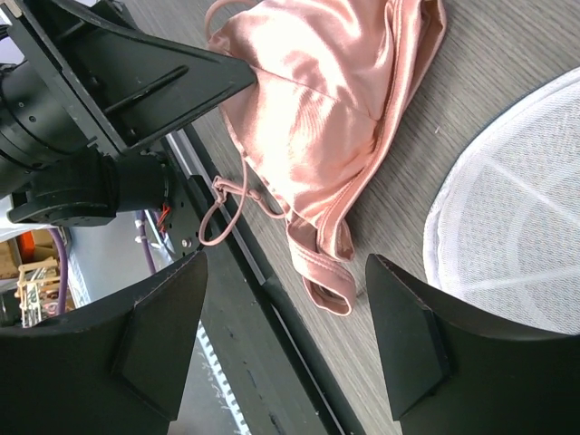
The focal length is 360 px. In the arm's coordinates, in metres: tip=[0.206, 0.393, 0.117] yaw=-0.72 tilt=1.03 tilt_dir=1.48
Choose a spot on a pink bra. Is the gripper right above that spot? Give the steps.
Pink bra: pixel (341, 65)
Where the gripper would land: (399, 235)
Offset right in the image ≈ -0.007 m
Offset up in the image ≈ 0.092 m
Image right, in the arm's axes = (cos(yaw), sin(yaw)) = (cos(-0.72), sin(-0.72)) = (0.752, -0.659)
Image up, in the arm's axes = (-sin(yaw), cos(yaw)) = (0.659, 0.752)
Move = offset right × image right + offset up × image up = -0.007 × (0.752, -0.659) + 0.092 × (0.659, 0.752) = (0.055, 0.074) m
New position = tip + move = (0.206, 0.393) + (0.055, 0.074) = (0.261, 0.467) m
Distance to move = √(0.055² + 0.074²) = 0.092 m
Lined up (within 0.02 m)? 0.092 ≥ 0.02, so no
